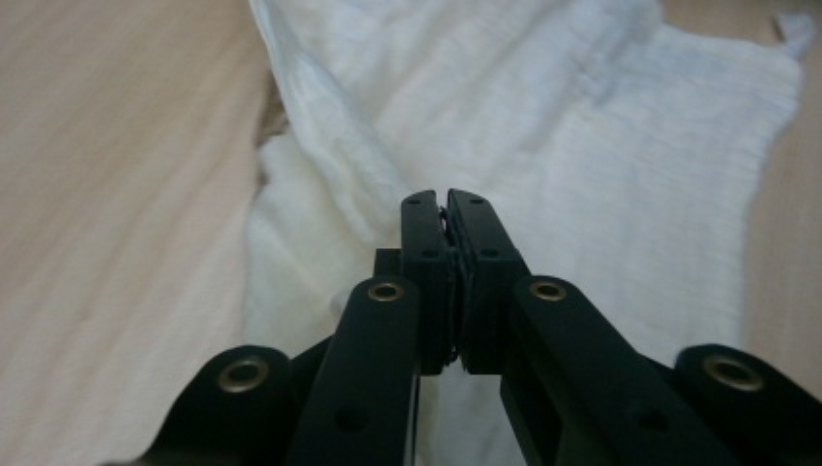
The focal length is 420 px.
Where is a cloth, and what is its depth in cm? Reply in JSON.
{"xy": [555, 105], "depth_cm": 17.4}
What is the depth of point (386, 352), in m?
0.062
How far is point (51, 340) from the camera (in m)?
0.134
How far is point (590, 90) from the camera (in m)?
0.178
